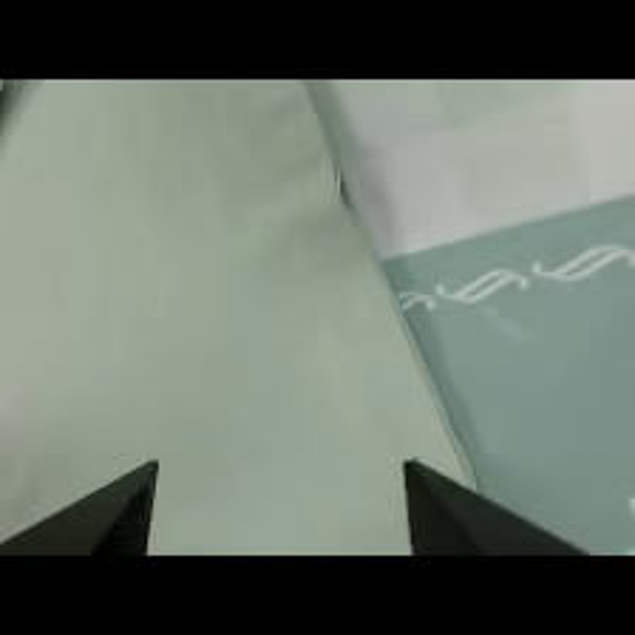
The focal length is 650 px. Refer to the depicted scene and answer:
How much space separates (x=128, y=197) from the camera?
316 millimetres

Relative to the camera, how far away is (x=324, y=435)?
0.29 metres

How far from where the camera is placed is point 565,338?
0.23 meters

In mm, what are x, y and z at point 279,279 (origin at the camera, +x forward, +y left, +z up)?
(283, -2, 32)

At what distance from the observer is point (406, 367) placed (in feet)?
0.87

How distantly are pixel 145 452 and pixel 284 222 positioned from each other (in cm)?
15.6

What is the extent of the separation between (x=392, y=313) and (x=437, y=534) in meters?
0.11

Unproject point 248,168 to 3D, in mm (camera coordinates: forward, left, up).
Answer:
(277, 12, 79)

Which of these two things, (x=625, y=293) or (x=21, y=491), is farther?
(x=21, y=491)

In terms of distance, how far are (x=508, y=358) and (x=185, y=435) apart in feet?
0.56

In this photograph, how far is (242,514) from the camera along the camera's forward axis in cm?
33.3

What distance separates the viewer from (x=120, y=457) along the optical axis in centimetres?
36.8

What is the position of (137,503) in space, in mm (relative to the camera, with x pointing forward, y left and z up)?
(172, 37, -40)

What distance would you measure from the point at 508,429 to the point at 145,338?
0.595 ft

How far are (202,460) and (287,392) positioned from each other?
70 millimetres

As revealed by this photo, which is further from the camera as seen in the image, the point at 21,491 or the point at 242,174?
the point at 21,491

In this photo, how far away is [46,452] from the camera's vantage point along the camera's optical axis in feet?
1.28

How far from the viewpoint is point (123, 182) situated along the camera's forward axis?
31.5cm

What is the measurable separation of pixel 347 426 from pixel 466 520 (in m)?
0.14

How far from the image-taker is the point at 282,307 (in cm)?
28.7
